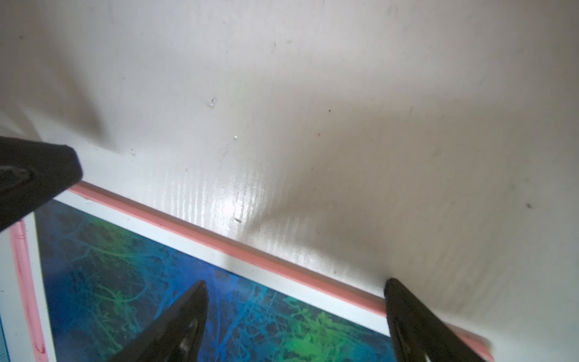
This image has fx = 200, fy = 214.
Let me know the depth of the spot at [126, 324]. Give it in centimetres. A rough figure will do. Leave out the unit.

13

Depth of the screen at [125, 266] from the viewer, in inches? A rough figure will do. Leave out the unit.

5

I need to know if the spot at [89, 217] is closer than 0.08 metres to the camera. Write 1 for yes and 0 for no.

0

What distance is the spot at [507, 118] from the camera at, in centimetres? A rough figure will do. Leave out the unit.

7

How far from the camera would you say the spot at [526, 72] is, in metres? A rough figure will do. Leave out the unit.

0.07

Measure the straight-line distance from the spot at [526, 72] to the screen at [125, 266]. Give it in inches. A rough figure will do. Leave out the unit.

8

